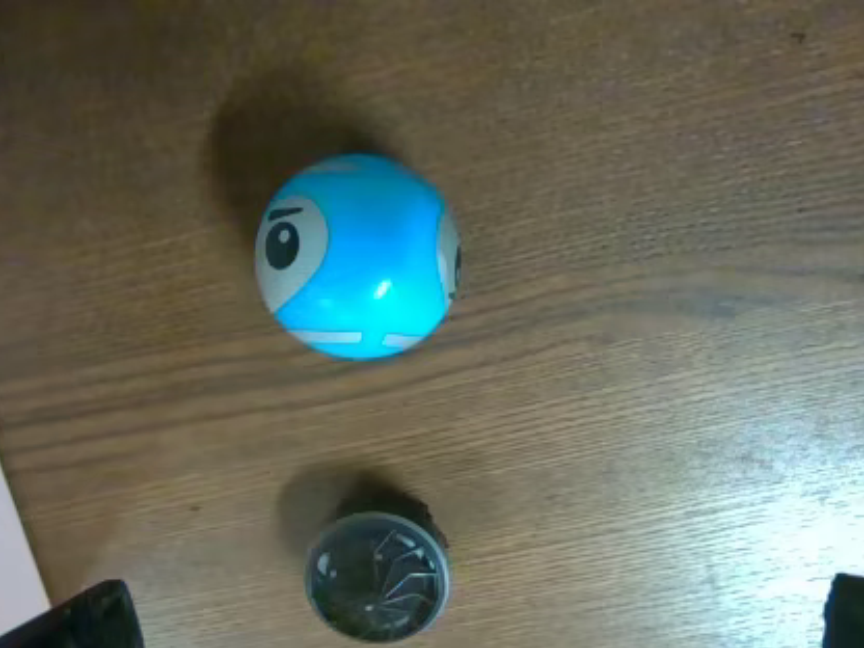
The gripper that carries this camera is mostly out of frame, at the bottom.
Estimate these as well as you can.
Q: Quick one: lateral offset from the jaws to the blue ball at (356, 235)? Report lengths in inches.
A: 1.1 inches left.
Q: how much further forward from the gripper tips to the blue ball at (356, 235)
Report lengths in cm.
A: Approximately 10.4 centimetres.
